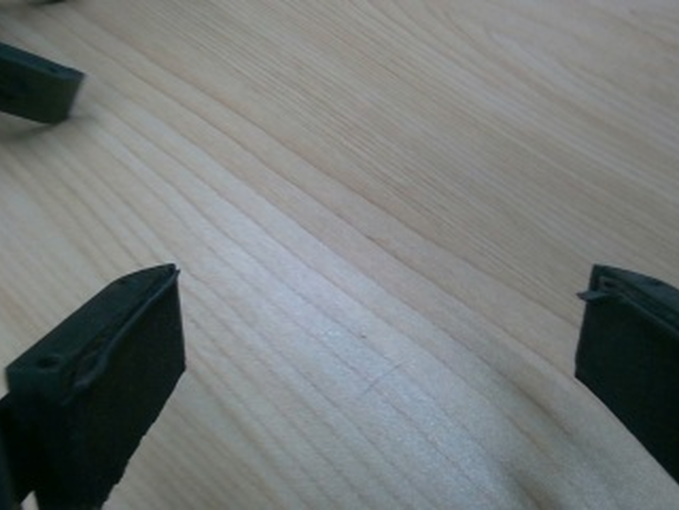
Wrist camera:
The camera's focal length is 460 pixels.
Q1. Tell me how far into the scene the point at (584, 457) sits, measured from the camera. Round it.
A1. 11 cm.

Q2. Tell me how far into the scene the point at (77, 83) sits, measured from the camera. Round it.
A2. 18 cm.

Q3. Tell me how far into the scene the point at (247, 464) sits, measured from the camera. Round it.
A3. 12 cm.

Q4. Tell me how far into the scene the point at (624, 417) sits, measured from the camera. Round it.
A4. 8 cm.

Q5. Tell me how far into the scene the point at (206, 79) sits, measured from the camera. Round it.
A5. 19 cm.

Q6. Tell me how far into the scene the point at (548, 470) sits, measured from the camera. Round it.
A6. 11 cm.

Q7. How far are the point at (77, 83) and the point at (247, 464) from each other? Round it.
A7. 15 cm.

Q8. What's the z-distance of the point at (126, 387) from the camera? Round it.
A8. 7 cm.

